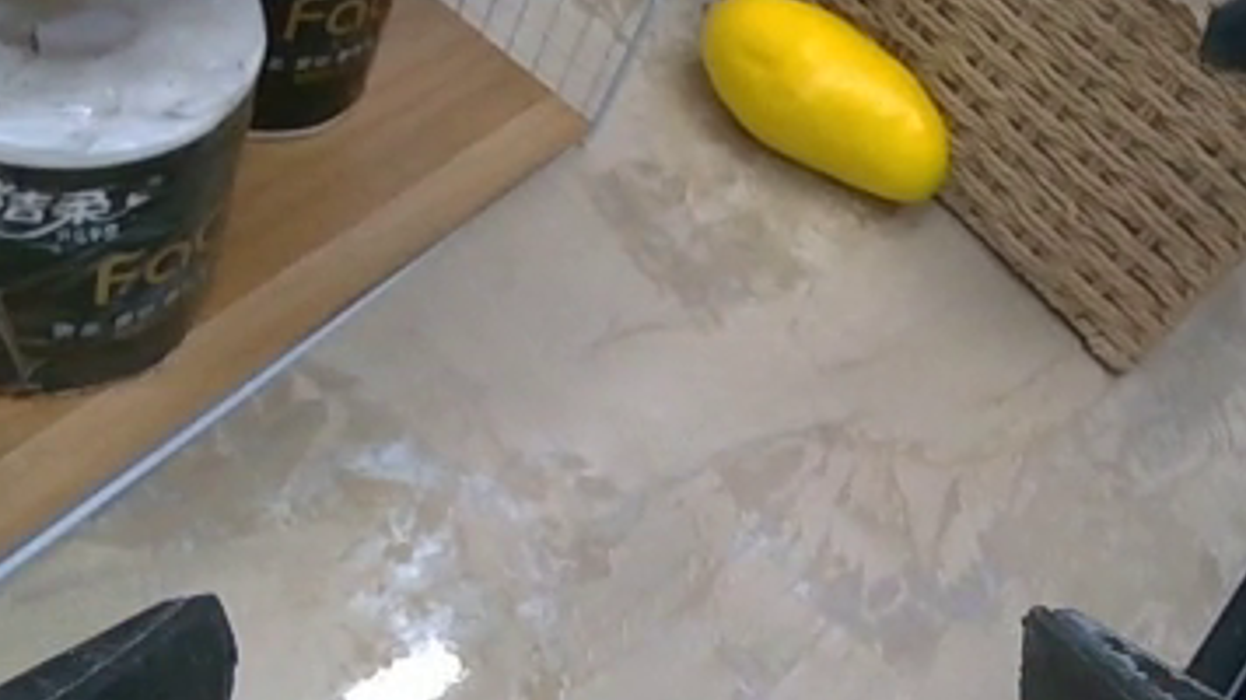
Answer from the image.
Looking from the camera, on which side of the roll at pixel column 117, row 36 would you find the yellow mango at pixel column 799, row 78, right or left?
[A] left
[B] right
[B]
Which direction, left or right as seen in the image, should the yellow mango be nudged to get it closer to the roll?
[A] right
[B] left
[B]
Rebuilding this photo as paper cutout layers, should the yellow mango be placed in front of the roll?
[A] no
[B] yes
[A]
